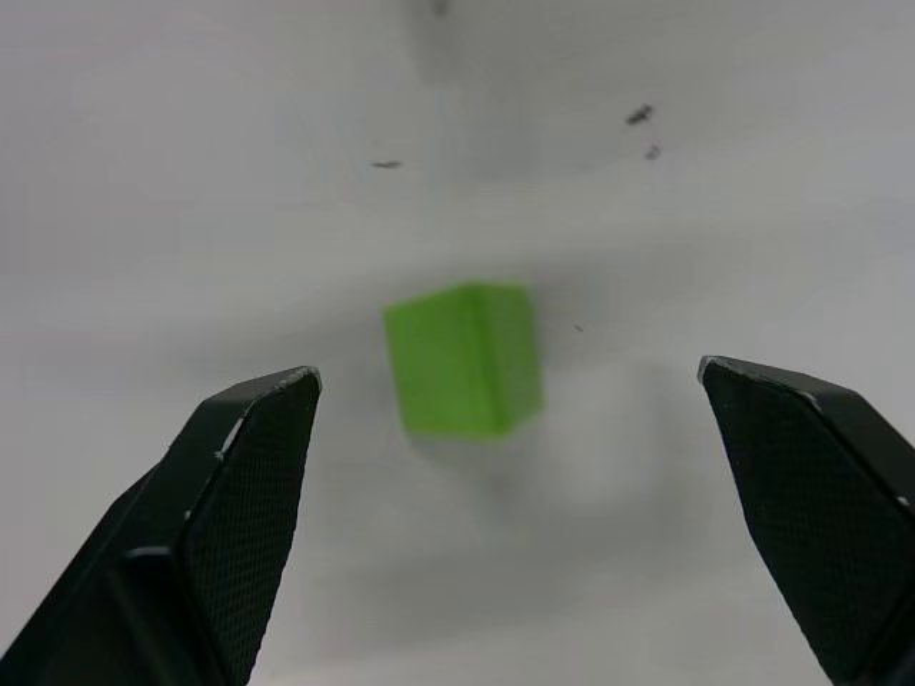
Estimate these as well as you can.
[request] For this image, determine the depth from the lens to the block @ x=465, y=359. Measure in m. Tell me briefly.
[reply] 0.124 m or so.
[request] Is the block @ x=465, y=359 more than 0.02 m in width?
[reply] Yes.
